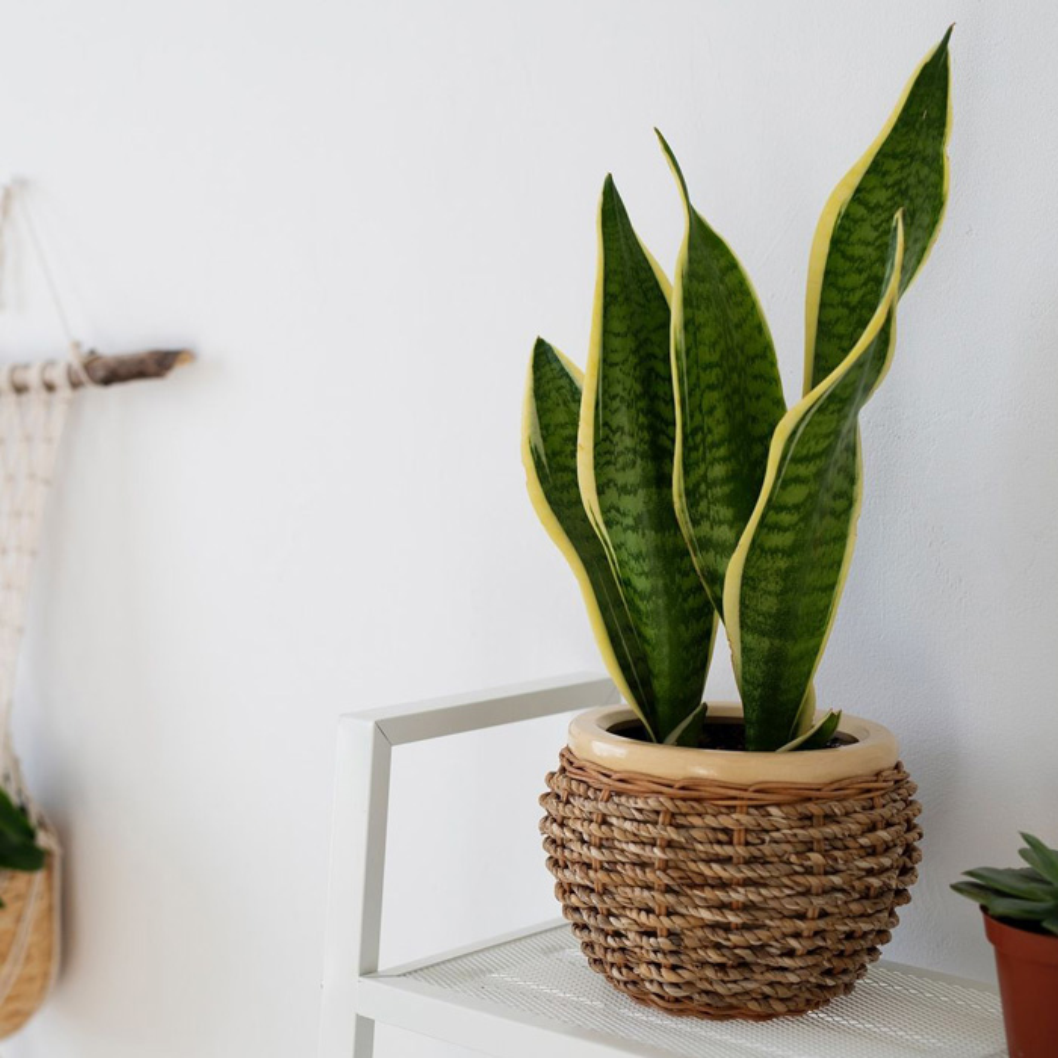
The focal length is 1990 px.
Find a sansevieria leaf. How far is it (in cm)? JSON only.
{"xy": [641, 467], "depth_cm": 96.7}
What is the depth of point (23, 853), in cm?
88.3
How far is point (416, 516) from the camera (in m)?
1.32
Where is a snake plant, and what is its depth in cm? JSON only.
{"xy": [729, 442], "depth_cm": 94.8}
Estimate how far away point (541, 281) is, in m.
1.24
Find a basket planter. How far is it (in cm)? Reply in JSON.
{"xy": [729, 863], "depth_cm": 89.4}
